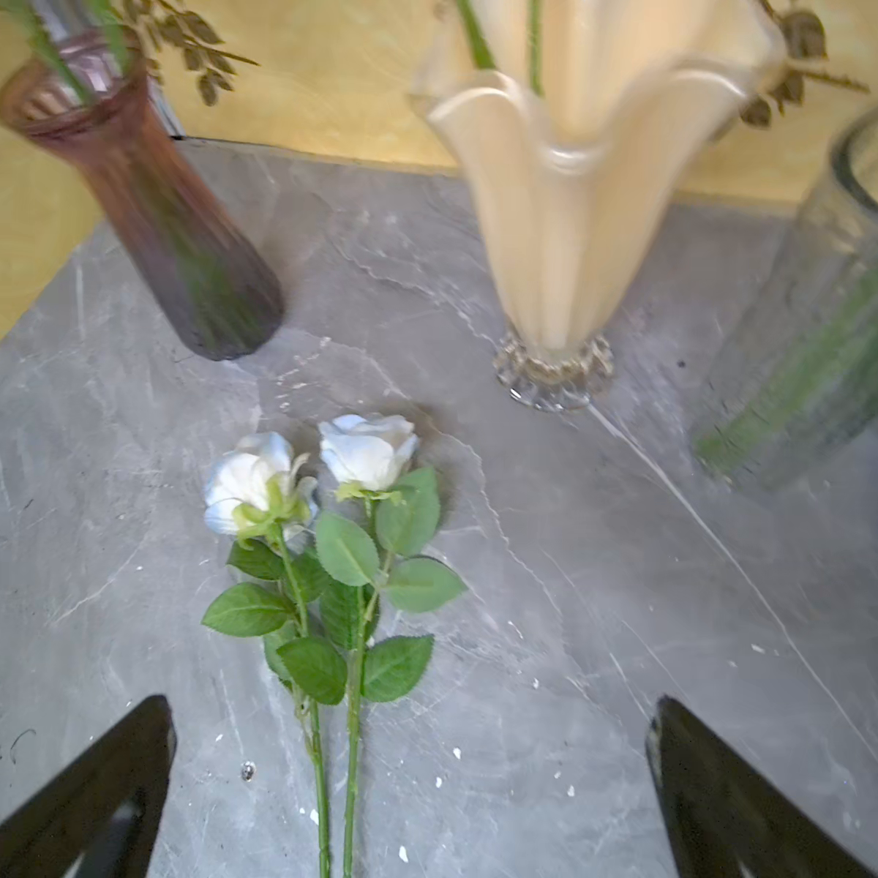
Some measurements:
Q: Rotate the picture 270 degrees clockwise. Does the bloom at (369,449) end up above or below the purple-brown vase at (213,284)?
A: Above.
Q: With the camera turned upside down around its lens axis, which side of the purple-brown vase at (213,284) would the green leaf at (398,660) be on, left or right?
A: Left.
